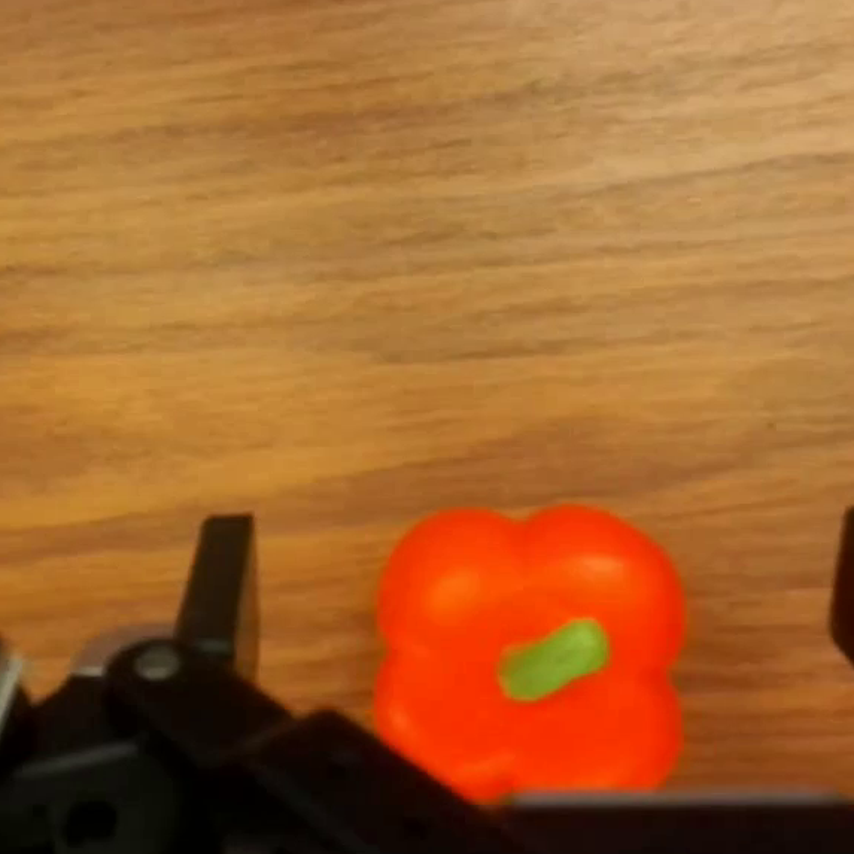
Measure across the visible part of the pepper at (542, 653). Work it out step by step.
Physical span: about 4.9 cm
Opposite edges: (383, 653), (678, 653)
Span in pixels = 678 - 383 = 295 px
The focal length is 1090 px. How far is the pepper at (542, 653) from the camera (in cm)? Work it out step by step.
Distance from the camera = focal length * physical span / span in pixels = 1090 * 4.9 / 295 = 18.1 cm
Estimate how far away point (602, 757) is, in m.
0.174
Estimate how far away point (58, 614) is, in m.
0.228
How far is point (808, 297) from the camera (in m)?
0.207
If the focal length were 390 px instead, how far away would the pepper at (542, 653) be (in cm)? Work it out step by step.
Distance from the camera = focal length * physical span / span in pixels = 390 * 4.9 / 295 = 6.5 cm
